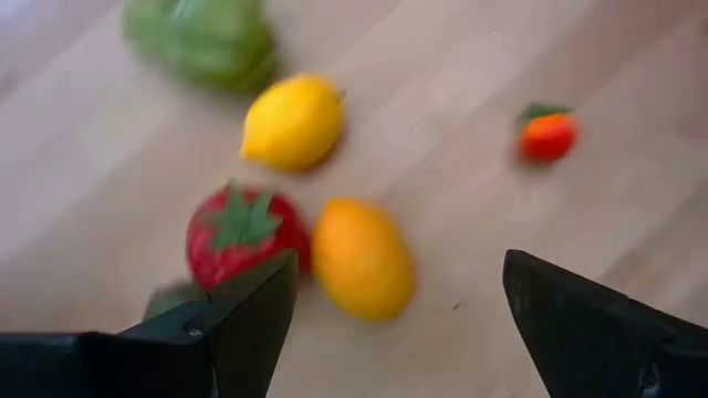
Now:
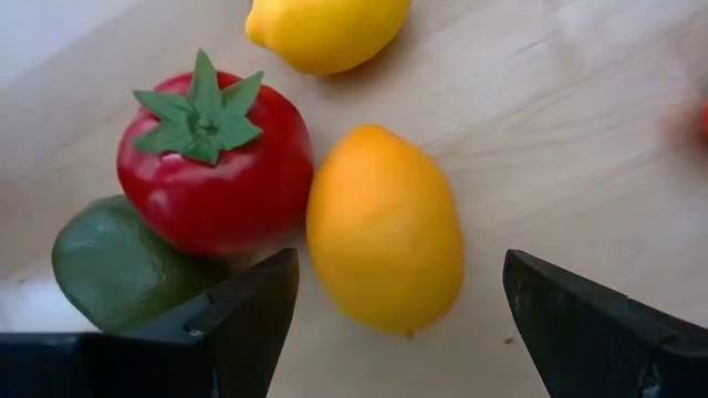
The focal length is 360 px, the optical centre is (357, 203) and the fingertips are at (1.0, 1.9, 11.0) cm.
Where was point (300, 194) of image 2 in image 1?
[303, 251]
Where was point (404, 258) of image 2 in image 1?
[379, 276]
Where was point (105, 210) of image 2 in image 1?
[175, 293]
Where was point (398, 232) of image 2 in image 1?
[372, 264]
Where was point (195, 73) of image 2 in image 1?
[228, 195]
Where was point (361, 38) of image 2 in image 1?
[319, 143]
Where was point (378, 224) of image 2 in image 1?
[359, 261]
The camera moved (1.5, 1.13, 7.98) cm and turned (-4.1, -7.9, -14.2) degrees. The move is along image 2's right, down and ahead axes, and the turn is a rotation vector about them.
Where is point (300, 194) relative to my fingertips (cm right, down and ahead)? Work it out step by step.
Match in image 1: (303, 251)
Lens distortion: small
Corrected for the turn = (303, 251) rotated by (4.1, 7.9, 14.2) degrees = (346, 216)
Disparity in x = 346 - 300 = 46 px
Pixels from centre = 346 - 357 = -11 px
Depth = (focal length * move right - pixels from centre * move ahead) / disparity = (360 * 1.5 - (-11) * 7.98) / 46 = (540 - (-87.78)) / 46 = 627.78 / 46 = 13.6 cm
Right of the camera = (x - centre x) * depth / focal length = (300 - 357) * 13.6 / 360 = -2.2 cm
Down from the camera = (y - centre y) * depth / focal length = (194 - 203) * 13.6 / 360 = -0.3 cm
Offset = (right, down, depth) - fingertips = (-2.2, -0.3, 13.6) - (1.0, 1.9, 11.0) = (-3.2, -2.2, 2.6) cm
Between the fingers? no
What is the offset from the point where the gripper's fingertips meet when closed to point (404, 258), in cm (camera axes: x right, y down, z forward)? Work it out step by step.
Match in image 1: (379, 276)
Lens distortion: small
Corrected for the turn = (379, 276) rotated by (4.1, 7.9, 14.2) degrees = (413, 260)
Disparity in x = 413 - 404 = 9 px, too small to triangulate
Estimated depth ~ 11.3 cm
Right of the camera = (x - centre x) * depth / focal length = (404 - 357) * 11.3 / 360 = 1.5 cm
Down from the camera = (y - centre y) * depth / focal length = (258 - 203) * 11.3 / 360 = 1.7 cm
Offset = (right, down, depth) - fingertips = (1.5, 1.7, 11.3) - (1.0, 1.9, 11.0) = (0.5, -0.2, 0.3) cm
Between the fingers? yes
